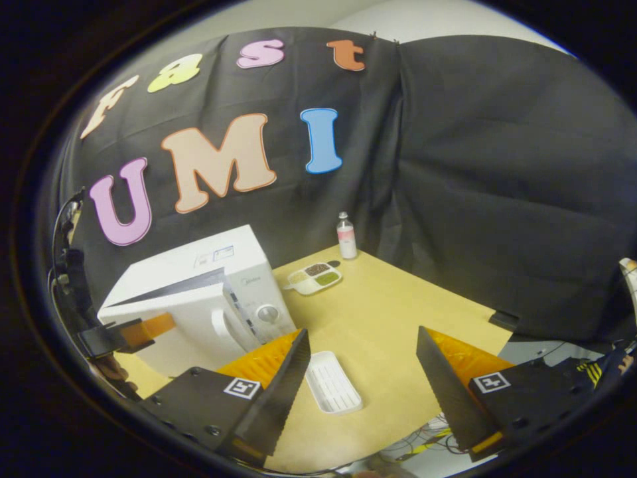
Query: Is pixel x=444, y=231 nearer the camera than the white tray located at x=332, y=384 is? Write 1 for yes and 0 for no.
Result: 0
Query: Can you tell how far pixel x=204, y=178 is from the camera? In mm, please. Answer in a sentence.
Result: The range from the camera to pixel x=204, y=178 is 597 millimetres.
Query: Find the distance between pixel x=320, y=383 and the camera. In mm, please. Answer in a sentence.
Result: Measured from the camera, pixel x=320, y=383 is 300 millimetres away.
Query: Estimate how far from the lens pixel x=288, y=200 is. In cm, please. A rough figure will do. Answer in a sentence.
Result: Pixel x=288, y=200 lies at roughly 76 centimetres from the camera.
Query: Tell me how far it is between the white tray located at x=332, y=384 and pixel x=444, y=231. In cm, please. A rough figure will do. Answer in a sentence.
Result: The white tray located at x=332, y=384 and pixel x=444, y=231 are 83 centimetres apart.
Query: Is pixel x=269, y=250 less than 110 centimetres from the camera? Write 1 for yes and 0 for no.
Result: 1
